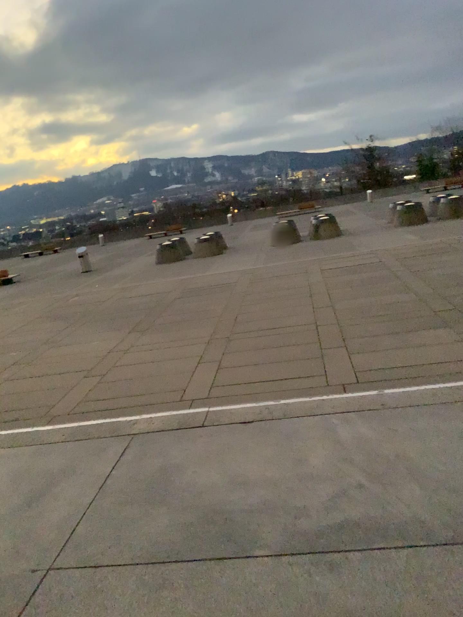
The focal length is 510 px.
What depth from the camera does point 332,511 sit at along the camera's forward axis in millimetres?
2516

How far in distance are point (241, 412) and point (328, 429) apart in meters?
0.76

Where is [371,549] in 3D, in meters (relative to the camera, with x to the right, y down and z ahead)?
(0.61, 1.07, 2.22)

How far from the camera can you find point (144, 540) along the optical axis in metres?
2.55

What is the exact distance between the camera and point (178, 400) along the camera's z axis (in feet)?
14.9

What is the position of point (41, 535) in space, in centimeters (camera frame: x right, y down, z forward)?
(-101, 124, 272)

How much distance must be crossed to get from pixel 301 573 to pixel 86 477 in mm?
1628

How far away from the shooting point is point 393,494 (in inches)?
101

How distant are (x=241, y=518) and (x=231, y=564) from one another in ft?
1.04

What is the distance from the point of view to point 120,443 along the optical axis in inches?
144

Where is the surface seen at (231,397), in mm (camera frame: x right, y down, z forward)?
(9, 825, 4406)

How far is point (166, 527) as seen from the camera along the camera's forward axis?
261cm

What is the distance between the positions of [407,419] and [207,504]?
4.70ft

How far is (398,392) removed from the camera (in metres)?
3.61

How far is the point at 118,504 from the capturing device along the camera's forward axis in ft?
9.51

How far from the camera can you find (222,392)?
4.52m
